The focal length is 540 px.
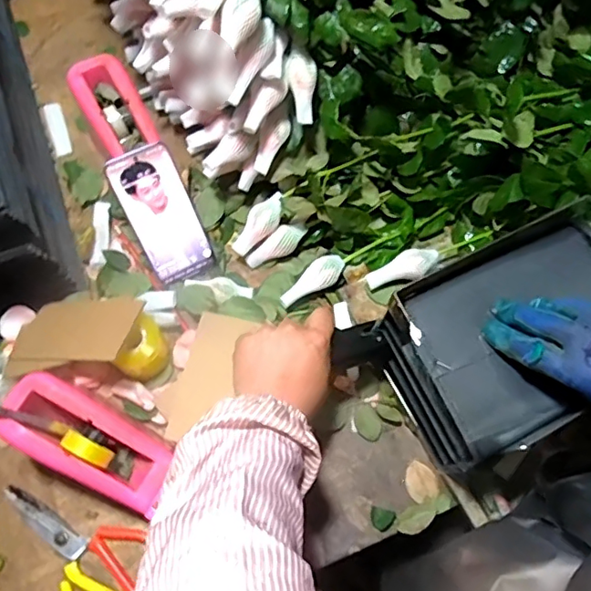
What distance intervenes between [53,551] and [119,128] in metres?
0.46

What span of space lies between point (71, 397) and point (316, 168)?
1.211 feet

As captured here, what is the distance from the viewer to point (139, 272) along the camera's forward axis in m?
0.65

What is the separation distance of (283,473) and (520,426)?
20.6cm

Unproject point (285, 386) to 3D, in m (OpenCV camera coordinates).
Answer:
(-0.008, 0.076, 0.451)

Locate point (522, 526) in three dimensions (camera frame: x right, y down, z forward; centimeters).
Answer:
(17.7, 18.0, 42.3)

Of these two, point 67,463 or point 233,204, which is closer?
point 67,463

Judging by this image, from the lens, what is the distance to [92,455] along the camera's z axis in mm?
488

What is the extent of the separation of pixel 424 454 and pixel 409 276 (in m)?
0.19

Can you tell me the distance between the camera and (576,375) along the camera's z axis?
15.31 inches

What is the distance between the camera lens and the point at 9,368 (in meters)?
0.56

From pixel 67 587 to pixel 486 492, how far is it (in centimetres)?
42.3

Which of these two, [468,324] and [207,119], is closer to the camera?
[468,324]

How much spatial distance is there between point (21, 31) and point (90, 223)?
389 millimetres

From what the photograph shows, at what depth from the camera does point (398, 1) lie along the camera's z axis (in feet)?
1.97

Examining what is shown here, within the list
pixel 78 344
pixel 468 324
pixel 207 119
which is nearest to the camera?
pixel 468 324

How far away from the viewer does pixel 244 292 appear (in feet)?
2.04

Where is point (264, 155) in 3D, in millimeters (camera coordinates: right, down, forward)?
(-35, -159, 609)

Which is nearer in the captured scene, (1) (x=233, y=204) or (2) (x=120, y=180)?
(2) (x=120, y=180)

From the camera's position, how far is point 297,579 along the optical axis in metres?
0.31

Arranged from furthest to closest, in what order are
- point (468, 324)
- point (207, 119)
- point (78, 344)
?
point (207, 119) → point (78, 344) → point (468, 324)

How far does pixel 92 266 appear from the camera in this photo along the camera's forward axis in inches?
25.64

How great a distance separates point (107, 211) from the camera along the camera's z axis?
670mm
